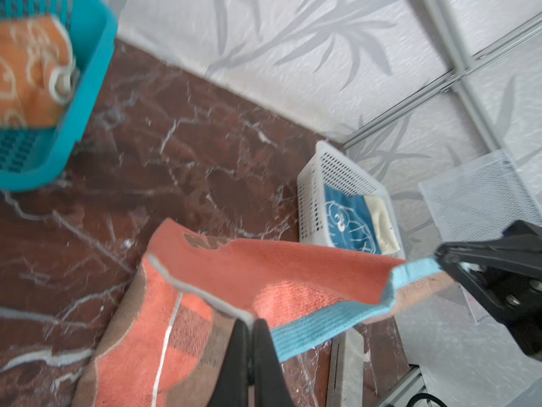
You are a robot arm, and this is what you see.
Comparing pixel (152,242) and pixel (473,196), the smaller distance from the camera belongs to pixel (152,242).
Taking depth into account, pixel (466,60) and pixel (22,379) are 1042 millimetres apart.
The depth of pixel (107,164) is 317 millimetres.
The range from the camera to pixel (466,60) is 665 millimetres.
